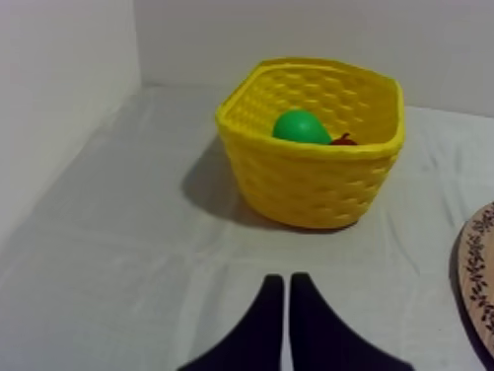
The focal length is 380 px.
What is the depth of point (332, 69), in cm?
49.6
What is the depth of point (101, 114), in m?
0.564
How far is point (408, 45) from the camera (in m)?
0.595
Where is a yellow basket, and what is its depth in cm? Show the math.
Pixel: (309, 184)
Endpoints: (224, 143), (402, 143)
Size in the image = 402 - 224 = 178 px
True size ≈ 16.6 cm
Depth = focal length × true size / size in the image = 380 × 16.6 / 178 = 35.4 cm
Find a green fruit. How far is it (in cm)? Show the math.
Pixel: (297, 127)
Endpoints: (275, 124), (323, 128)
Size in the image = √((323 - 275)² + (128 - 124)²) = 48 px
True size ≈ 5.7 cm
Depth = focal length × true size / size in the image = 380 × 5.7 / 48 = 45.1 cm
